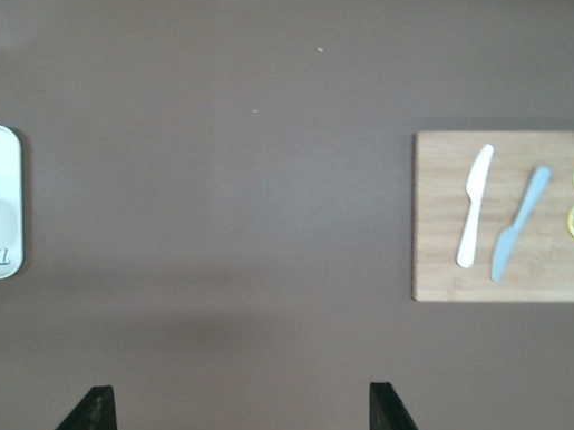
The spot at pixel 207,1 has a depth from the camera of sixty-two centimetres.
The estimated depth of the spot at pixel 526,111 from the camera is sixty-three centimetres.
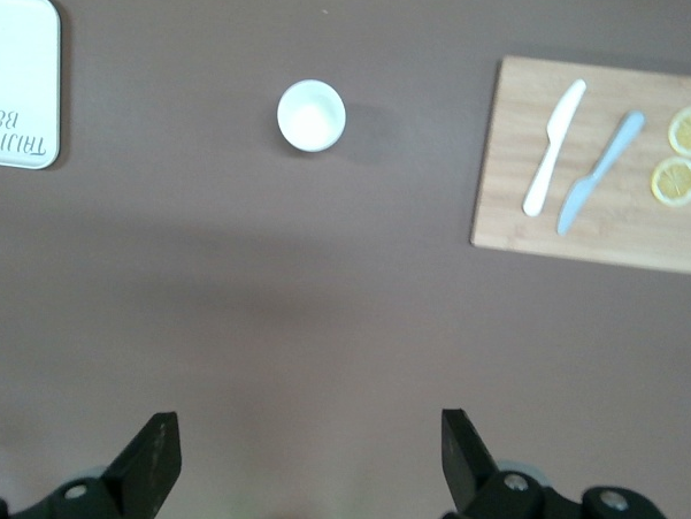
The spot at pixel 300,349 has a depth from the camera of sixty-three centimetres.
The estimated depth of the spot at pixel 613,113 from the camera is fifty-six centimetres.
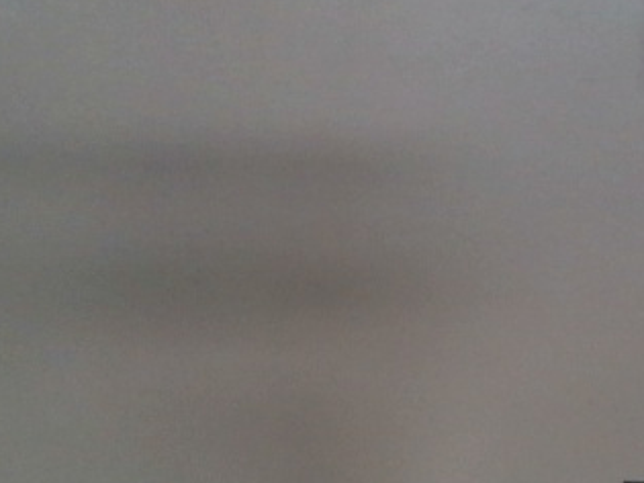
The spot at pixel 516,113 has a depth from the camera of fifty-eight centimetres.
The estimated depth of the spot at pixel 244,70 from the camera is sixty-one centimetres.
